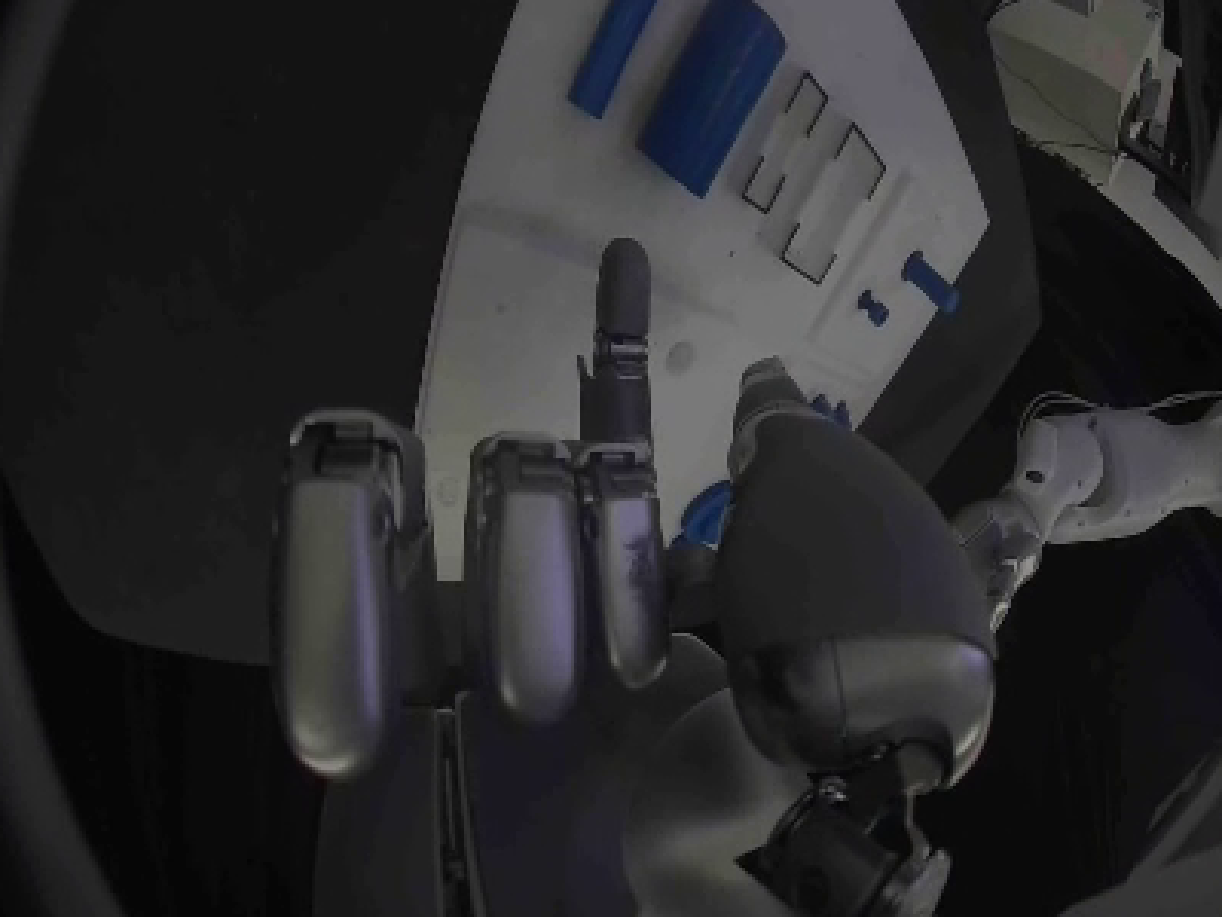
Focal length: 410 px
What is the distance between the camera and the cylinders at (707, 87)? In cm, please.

13.3 centimetres from the camera.

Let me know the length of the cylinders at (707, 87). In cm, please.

Around 6.1 centimetres long.

